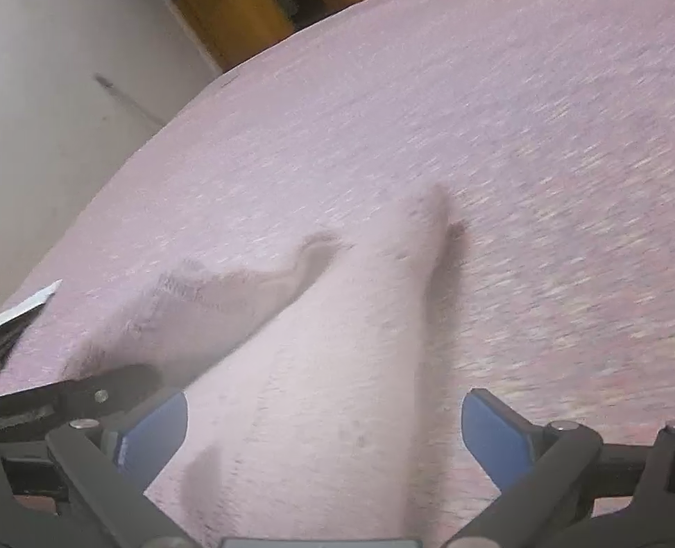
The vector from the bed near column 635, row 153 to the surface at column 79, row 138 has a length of 2.516 m.
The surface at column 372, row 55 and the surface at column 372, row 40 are 0.110 m apart.
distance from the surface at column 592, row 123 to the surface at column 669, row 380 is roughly 0.212 m
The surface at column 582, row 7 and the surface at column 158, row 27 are 3.143 m apart.
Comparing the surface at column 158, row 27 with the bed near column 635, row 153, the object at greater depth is the surface at column 158, row 27.
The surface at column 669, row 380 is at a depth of 0.158 m.
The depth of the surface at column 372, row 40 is 0.829 m.
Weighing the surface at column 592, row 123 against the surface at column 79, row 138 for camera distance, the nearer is the surface at column 592, row 123.
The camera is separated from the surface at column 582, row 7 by 0.477 m.
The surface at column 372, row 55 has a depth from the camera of 0.742 m.
